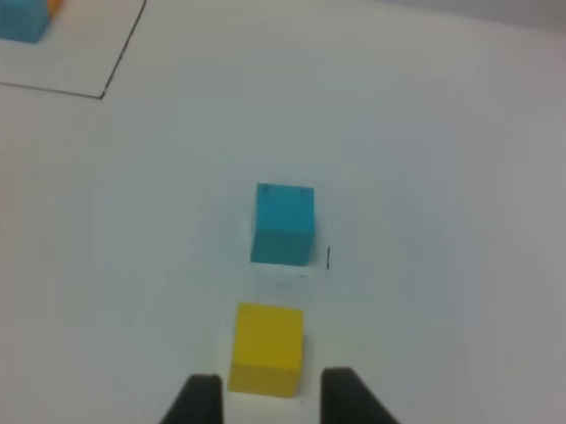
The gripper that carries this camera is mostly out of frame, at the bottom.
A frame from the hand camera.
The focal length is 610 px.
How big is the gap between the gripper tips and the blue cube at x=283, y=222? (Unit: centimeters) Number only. 29.6
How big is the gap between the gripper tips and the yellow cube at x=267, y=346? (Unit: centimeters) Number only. 23.8
